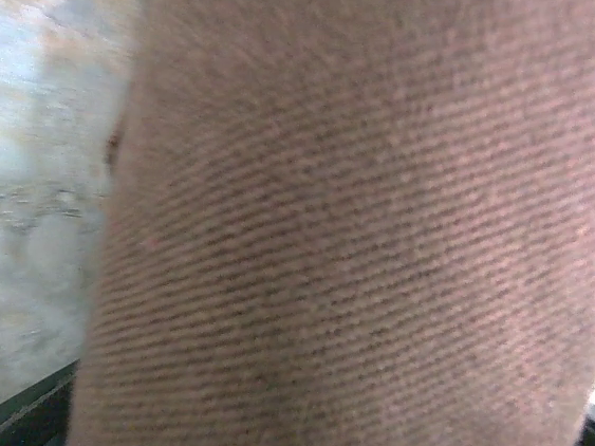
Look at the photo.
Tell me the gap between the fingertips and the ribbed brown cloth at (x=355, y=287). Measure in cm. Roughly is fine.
5 centimetres

